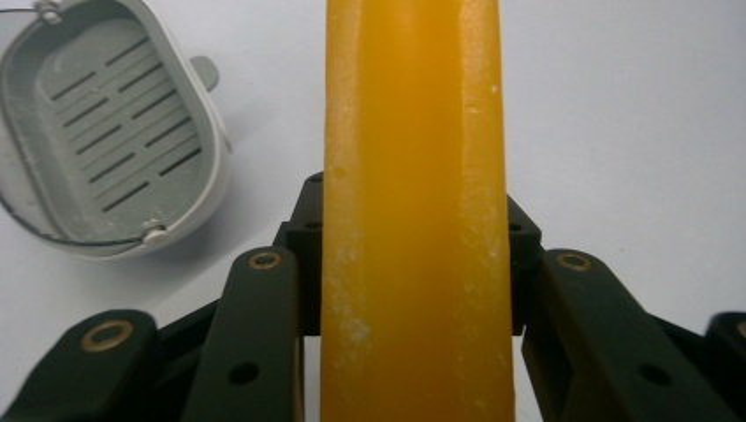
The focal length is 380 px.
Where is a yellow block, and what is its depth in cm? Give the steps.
Location: (417, 359)
Edges: (324, 211), (505, 211)
Size in pixels = 505 - 324 = 181 px
True size ~ 3.5 cm
Distance from the camera = focal length * true size / size in pixels = 380 * 3.5 / 181 = 7.3 cm
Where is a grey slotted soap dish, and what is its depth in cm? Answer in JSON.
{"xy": [115, 146], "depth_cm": 17.9}
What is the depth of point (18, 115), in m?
0.179
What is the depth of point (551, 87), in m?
0.252
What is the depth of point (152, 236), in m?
0.154
